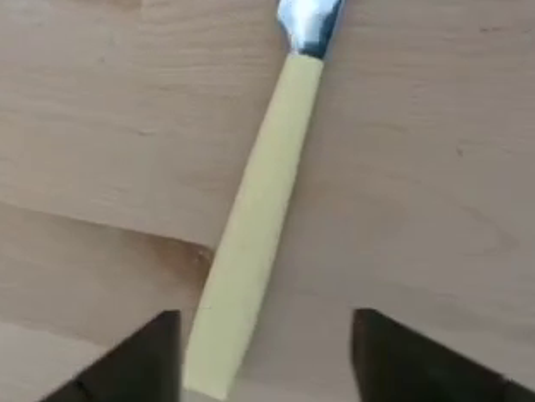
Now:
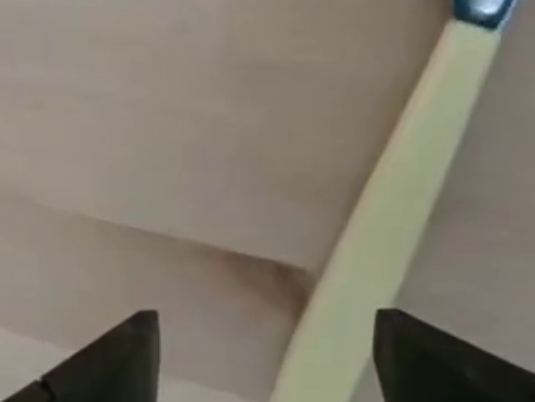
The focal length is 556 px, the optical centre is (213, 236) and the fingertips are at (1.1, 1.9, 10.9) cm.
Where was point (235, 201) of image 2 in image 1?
[149, 193]
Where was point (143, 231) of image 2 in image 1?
[81, 221]
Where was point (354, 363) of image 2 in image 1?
[245, 322]
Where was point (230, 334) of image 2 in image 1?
[152, 304]
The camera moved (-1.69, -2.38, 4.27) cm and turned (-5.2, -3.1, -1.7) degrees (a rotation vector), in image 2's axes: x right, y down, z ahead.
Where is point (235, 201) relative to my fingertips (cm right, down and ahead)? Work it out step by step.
Match in image 1: (149, 193)
Lens distortion: small
Corrected for the turn = (149, 193) rotated by (5.2, 3.1, 1.7) degrees = (181, 141)
Shift in y = 141 - 201 = -60 px
Pixels from centre = 141 - 236 = -95 px
Depth = (focal length · move down - pixels from centre · move ahead) / shift = (556 · (-2.38) - (-95) · 4.27) / (-60) = (-1323.28 - (-405.65)) / (-60) = -917.63 / (-60) = 15.3 cm
Right of the camera = (x - centre x) · depth / focal length = (235 - 213) · 15.3 / 556 = 0.6 cm
Down from the camera = (y - centre y) · depth / focal length = (201 - 236) · 15.3 / 556 = -1.0 cm
From the fingertips = (right, down, depth) - fingertips = (0.6, -1.0, 15.3) - (1.1, 1.9, 10.9) = (-0.5, -2.9, 4.4) cm
Between the fingers? no
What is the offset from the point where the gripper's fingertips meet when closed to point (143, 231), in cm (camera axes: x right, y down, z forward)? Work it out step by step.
Match in image 1: (81, 221)
Lens distortion: small
Corrected for the turn = (81, 221) rotated by (5.2, 3.1, 1.7) degrees = (113, 167)
Shift in y = 167 - 231 = -64 px
Pixels from centre = 167 - 236 = -69 px
Depth = (focal length · move down - pixels from centre · move ahead) / shift = (556 · (-2.38) - (-69) · 4.27) / (-64) = (-1323.28 - (-294.63)) / (-64) = -1028.65 / (-64) = 16.1 cm
Right of the camera = (x - centre x) · depth / focal length = (143 - 213) · 16.1 / 556 = -2.0 cm
Down from the camera = (y - centre y) · depth / focal length = (231 - 236) · 16.1 / 556 = -0.1 cm
From the fingertips = (right, down, depth) - fingertips = (-2.0, -0.1, 16.1) - (1.1, 1.9, 10.9) = (-3.1, -2.0, 5.2) cm
Between the fingers? no
